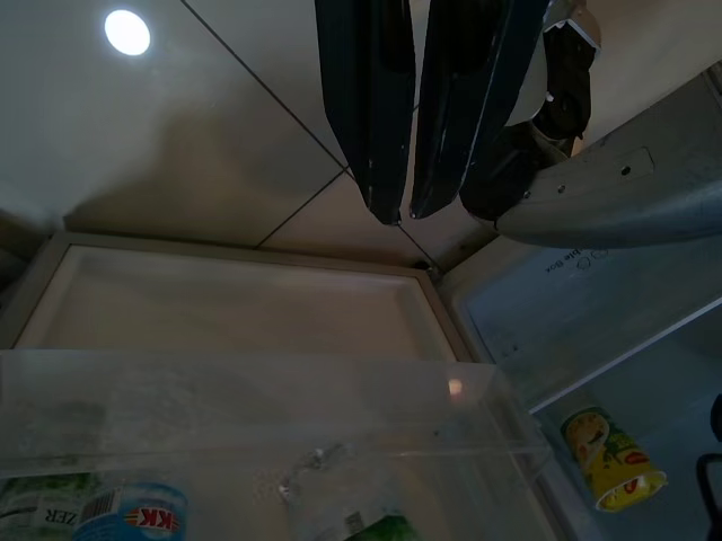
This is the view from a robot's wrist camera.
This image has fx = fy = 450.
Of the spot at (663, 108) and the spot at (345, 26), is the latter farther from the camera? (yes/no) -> No
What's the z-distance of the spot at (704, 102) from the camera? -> ~259 millimeters
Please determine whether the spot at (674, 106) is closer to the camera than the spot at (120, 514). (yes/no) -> No
